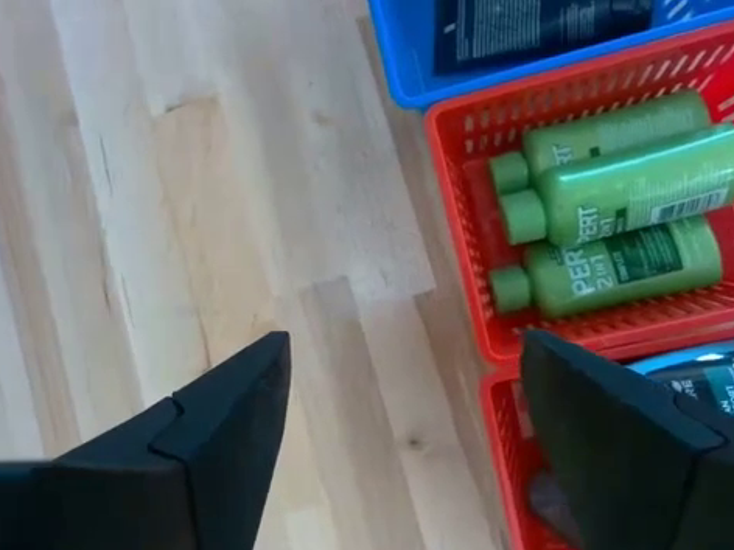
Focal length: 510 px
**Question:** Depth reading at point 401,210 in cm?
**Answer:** Around 27.1 centimeters.

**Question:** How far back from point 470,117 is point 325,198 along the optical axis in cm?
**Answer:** Around 5.7 centimeters.

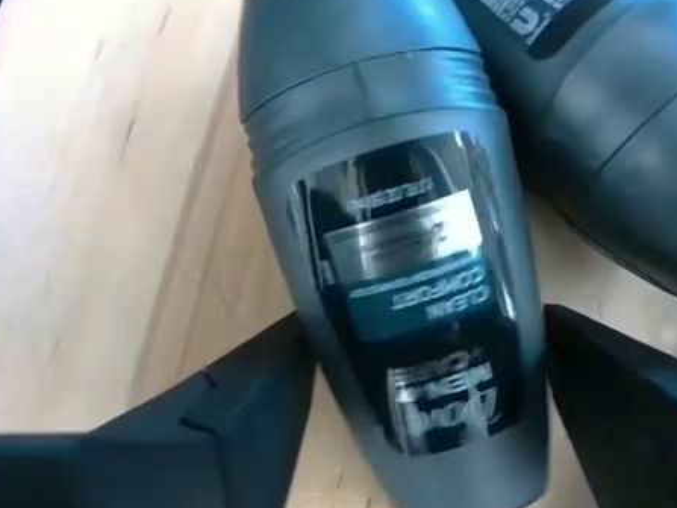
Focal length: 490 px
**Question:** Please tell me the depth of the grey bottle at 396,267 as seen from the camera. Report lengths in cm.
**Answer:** Around 7.9 centimeters.

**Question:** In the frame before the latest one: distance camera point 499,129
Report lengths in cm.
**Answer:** Around 23.7 centimeters.

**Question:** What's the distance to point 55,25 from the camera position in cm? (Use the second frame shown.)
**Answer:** Around 12.8 centimeters.

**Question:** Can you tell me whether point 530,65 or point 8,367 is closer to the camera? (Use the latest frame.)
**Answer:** Point 530,65.

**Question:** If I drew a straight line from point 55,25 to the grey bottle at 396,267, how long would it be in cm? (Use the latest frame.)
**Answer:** Around 10.9 centimeters.

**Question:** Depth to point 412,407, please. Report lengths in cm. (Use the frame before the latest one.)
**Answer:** Around 26.5 centimeters.

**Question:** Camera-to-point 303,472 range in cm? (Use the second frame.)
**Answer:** Around 10.3 centimeters.

